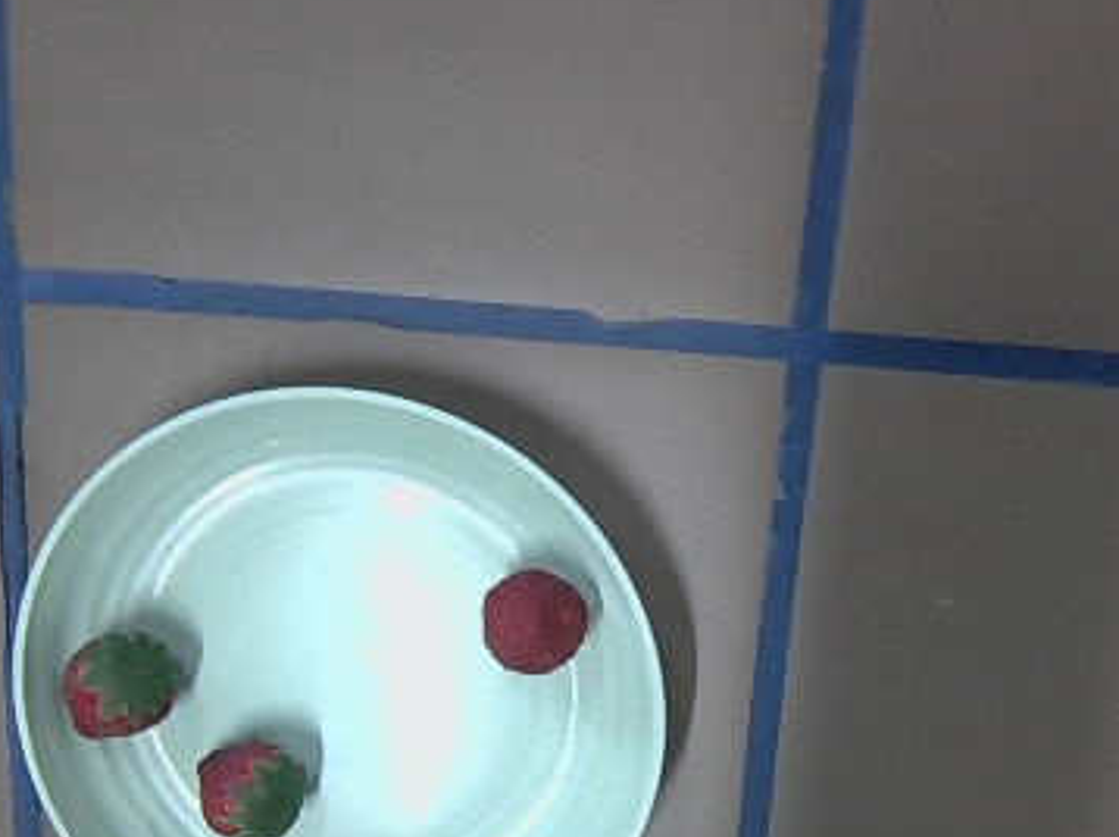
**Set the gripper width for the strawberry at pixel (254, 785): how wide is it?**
Somewhere near 0.03 m.

